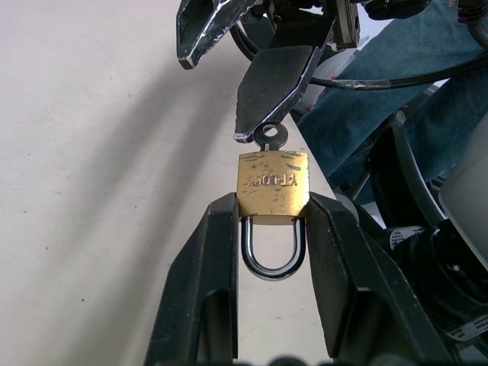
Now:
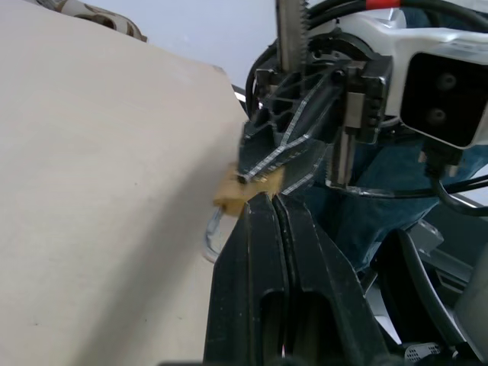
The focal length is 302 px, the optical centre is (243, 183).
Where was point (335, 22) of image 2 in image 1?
out of view
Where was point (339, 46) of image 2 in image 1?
out of view
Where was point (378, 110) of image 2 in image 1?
out of view
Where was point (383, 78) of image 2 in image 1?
out of view
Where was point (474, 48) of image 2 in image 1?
out of view
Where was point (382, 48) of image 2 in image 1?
out of view
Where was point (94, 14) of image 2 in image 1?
out of view
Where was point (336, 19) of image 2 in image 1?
out of view
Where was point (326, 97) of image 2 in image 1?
out of view
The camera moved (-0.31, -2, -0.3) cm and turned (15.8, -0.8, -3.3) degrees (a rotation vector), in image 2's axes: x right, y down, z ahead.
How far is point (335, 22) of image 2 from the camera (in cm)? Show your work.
Same point in image 1: out of view, so can't triangulate
Estimated depth ≈ 15.5 cm
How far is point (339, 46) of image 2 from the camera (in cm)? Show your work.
Same point in image 1: out of view, so can't triangulate
Estimated depth ≈ 14.8 cm
